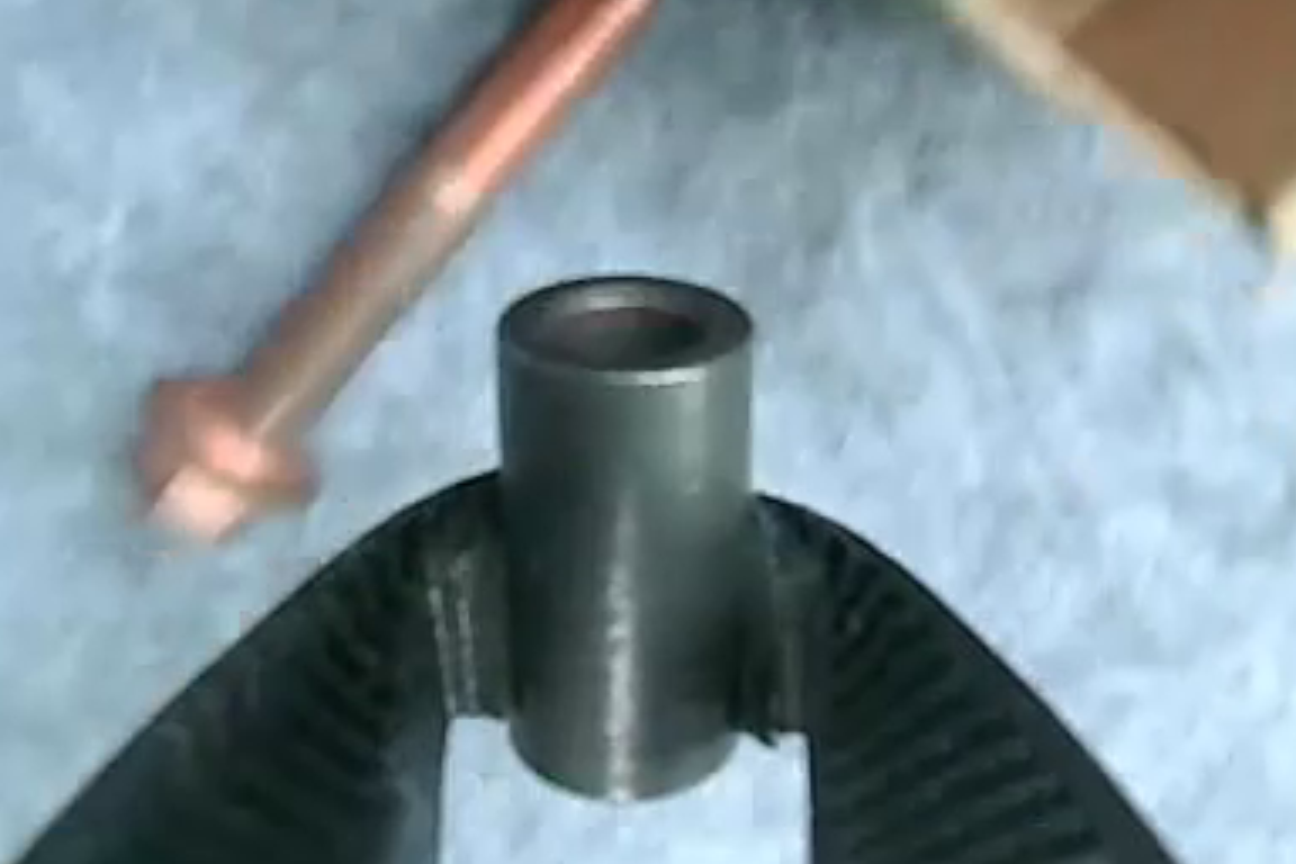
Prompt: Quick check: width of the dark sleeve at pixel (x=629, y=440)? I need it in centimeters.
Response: 1.9 centimeters or so.

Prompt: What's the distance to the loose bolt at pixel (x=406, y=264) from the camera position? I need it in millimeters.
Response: Its depth is about 153 millimeters.

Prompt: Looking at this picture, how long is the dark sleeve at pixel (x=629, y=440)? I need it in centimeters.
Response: Maybe 3.9 centimeters.

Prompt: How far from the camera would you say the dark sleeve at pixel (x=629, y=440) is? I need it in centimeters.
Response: 10.4 centimeters from the camera.

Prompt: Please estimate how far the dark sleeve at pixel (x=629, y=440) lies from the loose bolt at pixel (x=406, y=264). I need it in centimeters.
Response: roughly 5.6 centimeters

